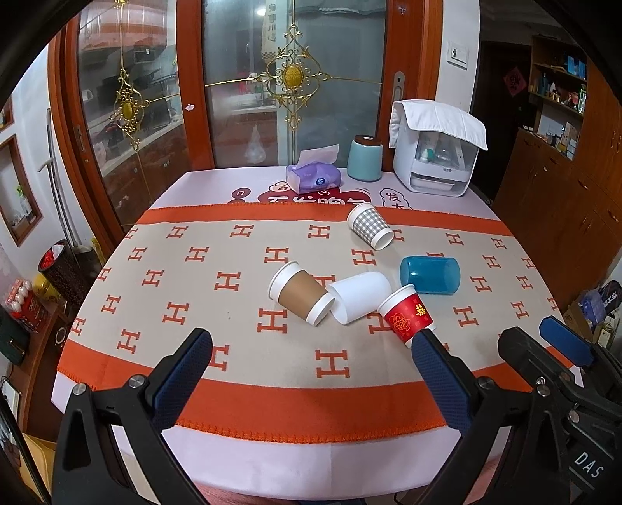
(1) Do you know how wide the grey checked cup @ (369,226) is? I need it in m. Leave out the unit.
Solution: 0.06
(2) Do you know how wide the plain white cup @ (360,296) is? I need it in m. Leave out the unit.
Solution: 0.06
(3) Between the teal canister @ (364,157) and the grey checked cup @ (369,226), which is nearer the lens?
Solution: grey checked cup
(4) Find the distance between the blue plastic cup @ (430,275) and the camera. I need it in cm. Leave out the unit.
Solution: 38
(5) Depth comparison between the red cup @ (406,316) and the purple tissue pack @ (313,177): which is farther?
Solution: purple tissue pack
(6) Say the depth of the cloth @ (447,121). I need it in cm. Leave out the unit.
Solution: 51
